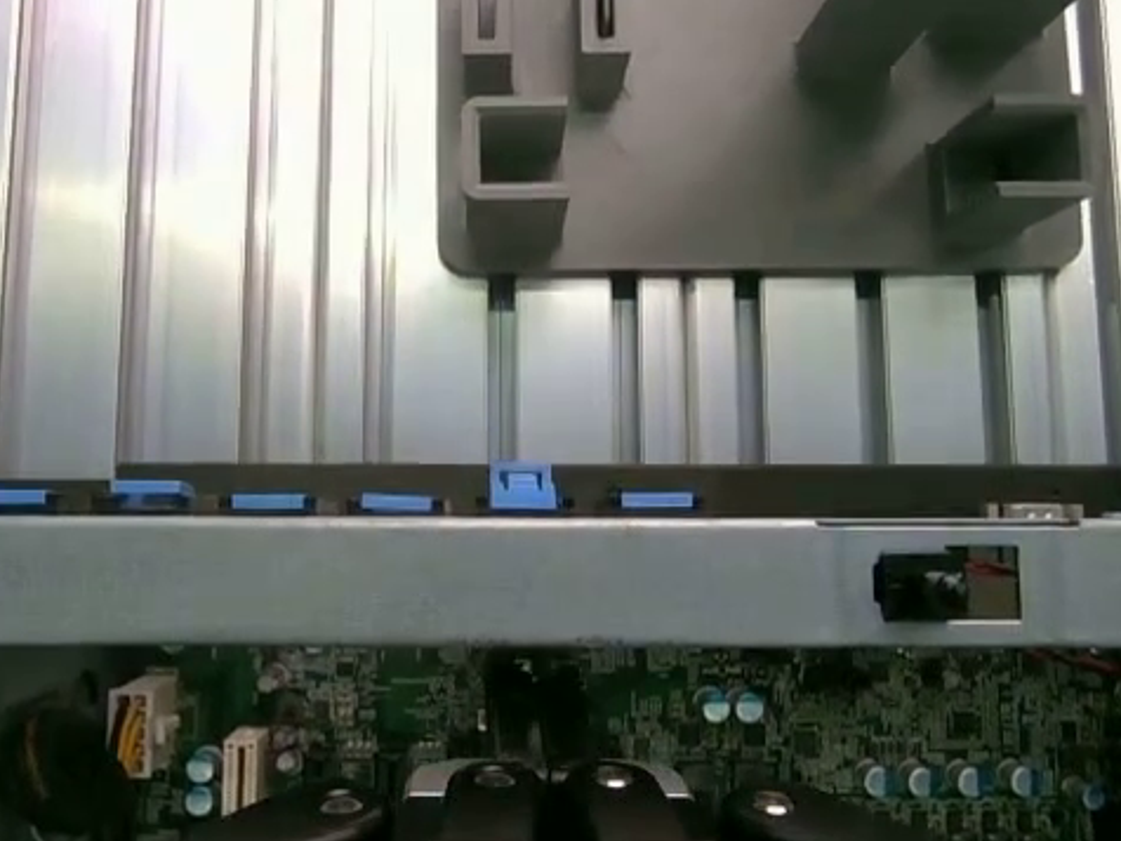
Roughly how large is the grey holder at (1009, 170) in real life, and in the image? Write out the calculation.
True span ≈ 4.2 cm
Edges: (932, 175), (1082, 166)
Span in pixels = √((1082 − 932)² + (175 − 166)²) = 150 px
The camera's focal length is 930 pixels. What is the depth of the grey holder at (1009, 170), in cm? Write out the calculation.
Distance from the camera = focal length × true span ÷ span in pixels = 930 × 4.2 ÷ 150 = 26.0 cm
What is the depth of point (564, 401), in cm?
29.7
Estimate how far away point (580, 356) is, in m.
0.30
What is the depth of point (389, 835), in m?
0.10
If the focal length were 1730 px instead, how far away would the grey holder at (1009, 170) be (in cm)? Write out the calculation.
Distance from the camera = focal length × true span ÷ span in pixels = 1730 × 4.2 ÷ 150 = 48.4 cm
